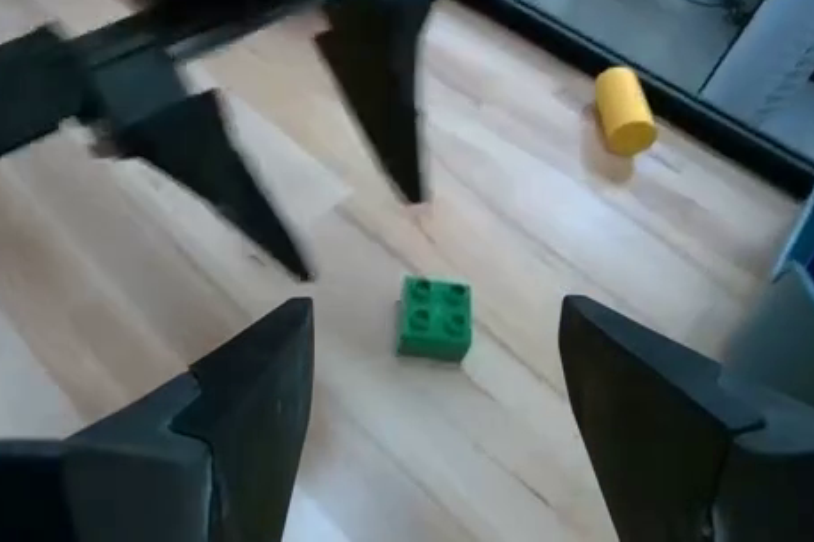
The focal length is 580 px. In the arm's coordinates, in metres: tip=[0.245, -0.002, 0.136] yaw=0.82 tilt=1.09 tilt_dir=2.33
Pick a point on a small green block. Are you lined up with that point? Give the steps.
Small green block: pixel (436, 301)
Going straight down, the gripper lands at: (364, 527)
Gap right in the image ≈ 0.029 m
Gap up in the image ≈ 0.092 m
Image right, in the arm's axes = (cos(yaw), sin(yaw)) = (cos(0.82), sin(0.82)) = (0.682, 0.731)
Image up, in the arm's axes = (-sin(yaw), cos(yaw)) = (-0.731, 0.682)
Move = gap right × image right + gap up × image up = 0.029 × (0.682, 0.731) + 0.092 × (-0.731, 0.682) = (-0.047, 0.084) m
Target = tip + move = (0.245, -0.002) + (-0.047, 0.084) = (0.198, 0.082) m
Length of the move = √((-0.047)² + 0.084²) = 0.096 m
Lined up (within 0.02 m)? 0.096 ≥ 0.02, so no
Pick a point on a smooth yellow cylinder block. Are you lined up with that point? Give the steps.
Smooth yellow cylinder block: pixel (622, 103)
Going straight down, the gripper lands at: (364, 527)
Gap right in the image ≈ 0.164 m
Gap up in the image ≈ 0.257 m
Image right, in the arm's axes = (cos(yaw), sin(yaw)) = (cos(0.82), sin(0.82)) = (0.682, 0.731)
Image up, in the arm's axes = (-sin(yaw), cos(yaw)) = (-0.731, 0.682)
Move = gap right × image right + gap up × image up = 0.164 × (0.682, 0.731) + 0.257 × (-0.731, 0.682) = (-0.076, 0.295) m
Target = tip + move = (0.245, -0.002) + (-0.076, 0.295) = (0.169, 0.293) m
Length of the move = √((-0.076)² + 0.295²) = 0.305 m
Lined up (within 0.02 m)? 0.305 ≥ 0.02, so no
